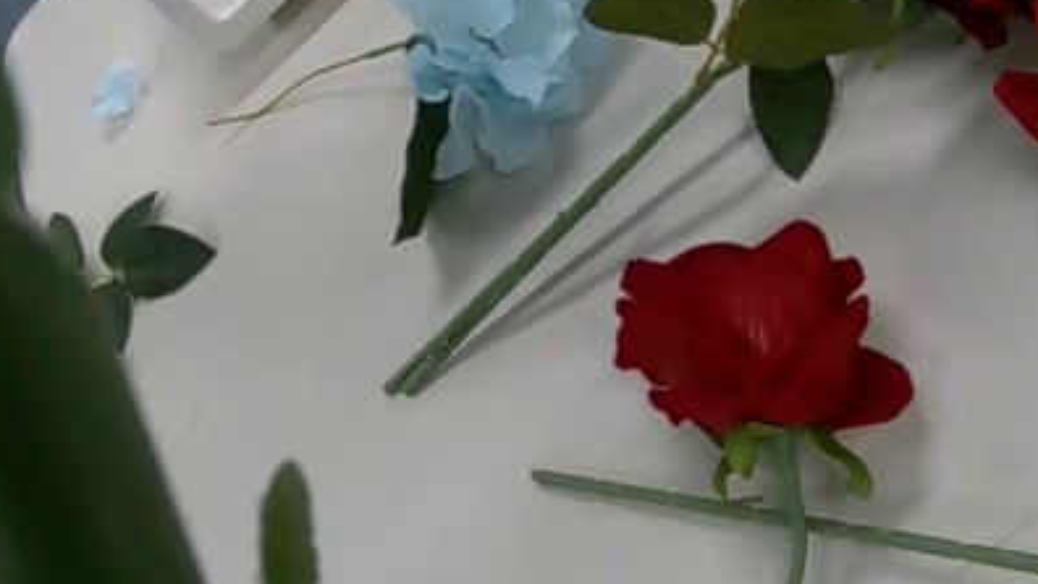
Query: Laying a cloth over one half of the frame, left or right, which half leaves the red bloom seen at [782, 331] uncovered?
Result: Left
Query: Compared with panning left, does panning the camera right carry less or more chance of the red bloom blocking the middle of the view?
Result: More
